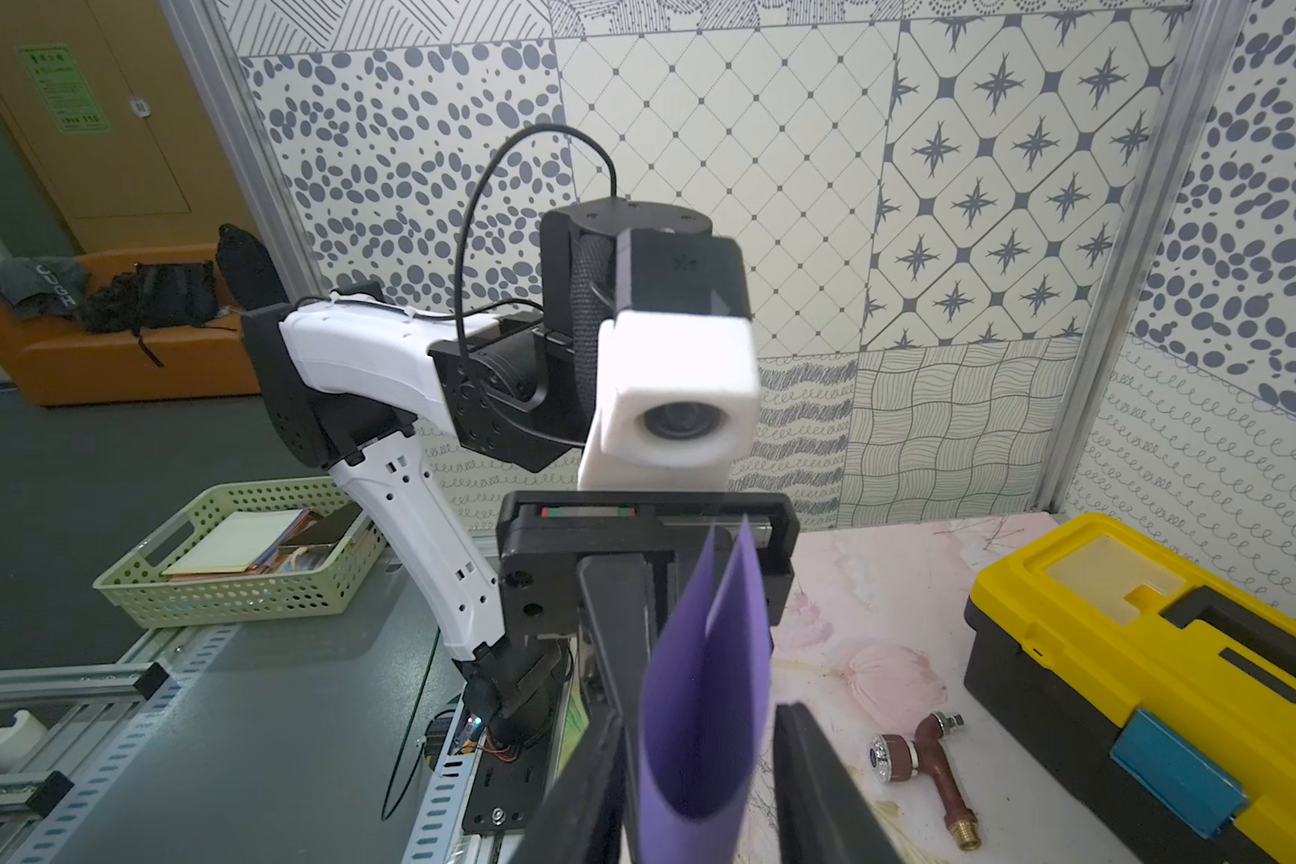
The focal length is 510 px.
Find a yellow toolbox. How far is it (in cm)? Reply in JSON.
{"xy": [1233, 740], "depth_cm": 34.4}
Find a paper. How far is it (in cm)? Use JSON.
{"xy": [244, 538], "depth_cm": 77.1}
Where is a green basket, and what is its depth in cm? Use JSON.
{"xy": [163, 603], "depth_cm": 67.0}
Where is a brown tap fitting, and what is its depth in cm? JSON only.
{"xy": [900, 759], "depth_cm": 48.4}
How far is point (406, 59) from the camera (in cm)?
52.3
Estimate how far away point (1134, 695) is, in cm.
39.1
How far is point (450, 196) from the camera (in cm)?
58.7
